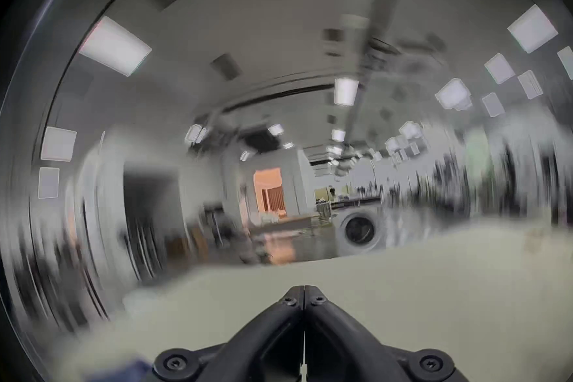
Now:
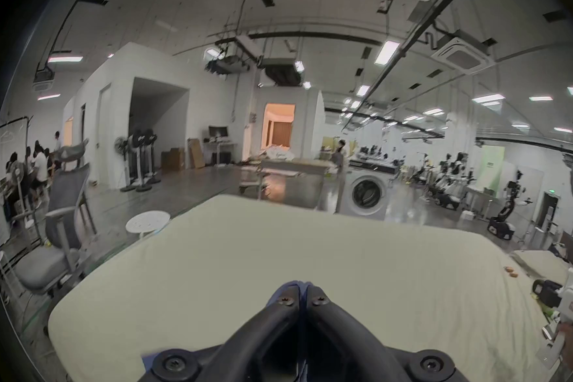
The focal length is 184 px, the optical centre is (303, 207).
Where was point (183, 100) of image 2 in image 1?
[174, 187]
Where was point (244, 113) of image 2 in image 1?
[234, 188]
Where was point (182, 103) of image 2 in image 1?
[173, 190]
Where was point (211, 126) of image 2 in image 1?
[206, 208]
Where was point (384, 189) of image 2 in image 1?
[375, 220]
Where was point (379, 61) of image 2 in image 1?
[341, 102]
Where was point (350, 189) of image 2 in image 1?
[341, 230]
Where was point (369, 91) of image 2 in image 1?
[346, 134]
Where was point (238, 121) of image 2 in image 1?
[231, 197]
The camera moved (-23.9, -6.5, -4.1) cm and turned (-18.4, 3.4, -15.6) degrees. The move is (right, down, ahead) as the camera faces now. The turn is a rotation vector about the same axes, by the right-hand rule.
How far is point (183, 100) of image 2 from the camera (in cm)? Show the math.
Same point in image 1: (174, 187)
Lens distortion: too large to triangulate
Depth by eye ~ 392.2 cm
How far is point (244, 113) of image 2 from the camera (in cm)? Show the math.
Same point in image 1: (234, 188)
Lens distortion: too large to triangulate
Depth by eye ~ 579.2 cm
